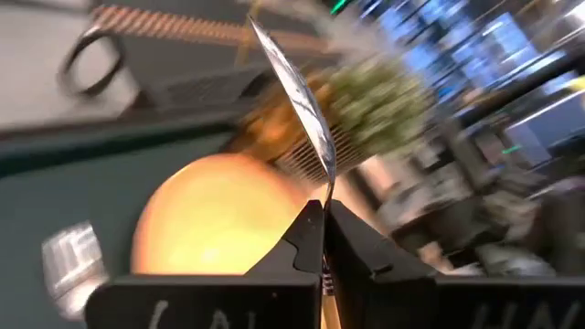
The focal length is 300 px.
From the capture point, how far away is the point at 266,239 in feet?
1.236

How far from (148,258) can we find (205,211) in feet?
0.288

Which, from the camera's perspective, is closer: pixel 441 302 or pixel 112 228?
pixel 441 302

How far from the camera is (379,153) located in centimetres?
46.0

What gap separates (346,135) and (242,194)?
0.179m

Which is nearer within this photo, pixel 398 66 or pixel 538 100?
pixel 398 66

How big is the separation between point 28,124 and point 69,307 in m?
0.158

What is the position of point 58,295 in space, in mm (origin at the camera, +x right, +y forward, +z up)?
(-180, 223, -98)

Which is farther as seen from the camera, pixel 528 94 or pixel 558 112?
pixel 528 94

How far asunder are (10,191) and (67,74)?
119.2 cm

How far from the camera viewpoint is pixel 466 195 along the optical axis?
55.2 centimetres

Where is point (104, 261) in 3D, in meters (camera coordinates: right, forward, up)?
(-0.165, 0.255, -0.082)

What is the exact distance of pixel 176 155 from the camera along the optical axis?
363 millimetres

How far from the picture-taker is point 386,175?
74.1 cm

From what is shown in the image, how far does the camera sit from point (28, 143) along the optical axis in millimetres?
241

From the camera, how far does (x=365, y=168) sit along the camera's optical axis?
0.663 metres

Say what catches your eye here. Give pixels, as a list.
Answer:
- silver bowl [302, 92]

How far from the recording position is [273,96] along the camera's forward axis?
35.6 centimetres
